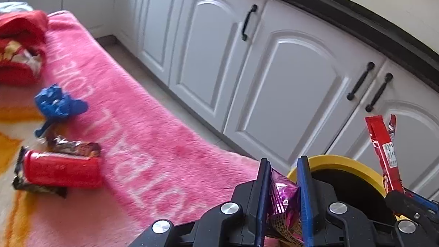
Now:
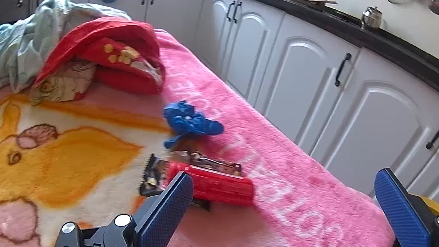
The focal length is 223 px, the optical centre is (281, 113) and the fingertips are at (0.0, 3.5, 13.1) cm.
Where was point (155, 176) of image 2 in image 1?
[22, 168]
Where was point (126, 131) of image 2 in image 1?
[13, 127]
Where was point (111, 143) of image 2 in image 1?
[2, 143]
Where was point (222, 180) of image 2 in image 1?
[67, 164]
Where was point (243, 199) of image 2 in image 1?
[90, 181]
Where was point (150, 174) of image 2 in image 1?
[20, 167]
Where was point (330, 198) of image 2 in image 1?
[197, 171]
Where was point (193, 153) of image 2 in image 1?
[54, 138]
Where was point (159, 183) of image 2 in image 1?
[23, 175]
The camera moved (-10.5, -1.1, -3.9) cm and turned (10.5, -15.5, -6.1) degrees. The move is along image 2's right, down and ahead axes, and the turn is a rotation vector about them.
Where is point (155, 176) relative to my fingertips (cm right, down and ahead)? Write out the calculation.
In image 1: (22, 168)
Lens distortion: too large to triangulate
Depth: about 19.5 cm
Right of the camera: about -12.9 cm
Down from the camera: about 6.4 cm
Offset = (right, down, depth) - fingertips = (-12.9, 6.4, 19.5) - (0.0, 3.5, 13.1) = (-12.9, 2.9, 6.4) cm
Between the fingers? no
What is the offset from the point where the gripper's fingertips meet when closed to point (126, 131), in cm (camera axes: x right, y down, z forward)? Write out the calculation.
In image 1: (13, 127)
Lens distortion: too large to triangulate
Depth: about 24.6 cm
Right of the camera: about -20.7 cm
Down from the camera: about 2.4 cm
Offset = (right, down, depth) - fingertips = (-20.7, 2.4, 24.6) - (0.0, 3.5, 13.1) = (-20.7, -1.1, 11.5) cm
Between the fingers? no
